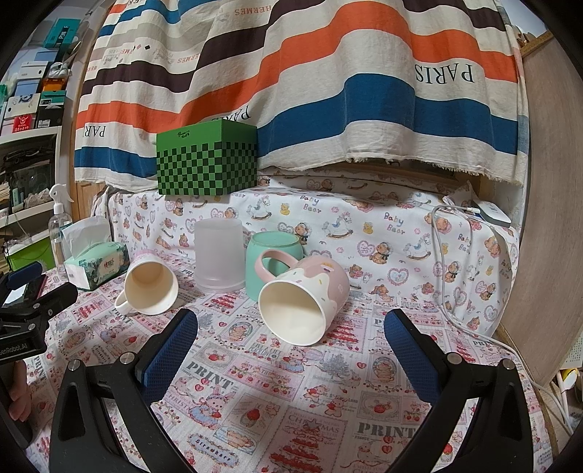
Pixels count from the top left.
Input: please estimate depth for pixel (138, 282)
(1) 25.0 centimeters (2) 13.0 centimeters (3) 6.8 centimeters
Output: 1
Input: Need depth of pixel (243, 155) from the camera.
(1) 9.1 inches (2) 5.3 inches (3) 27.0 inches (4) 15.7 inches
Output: 4
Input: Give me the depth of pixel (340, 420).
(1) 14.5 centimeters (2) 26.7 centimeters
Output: 1
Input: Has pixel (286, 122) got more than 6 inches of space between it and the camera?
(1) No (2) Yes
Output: 2
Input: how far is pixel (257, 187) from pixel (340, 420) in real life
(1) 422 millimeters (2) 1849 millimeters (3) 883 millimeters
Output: 1
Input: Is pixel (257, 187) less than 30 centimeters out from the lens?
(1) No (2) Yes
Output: 1
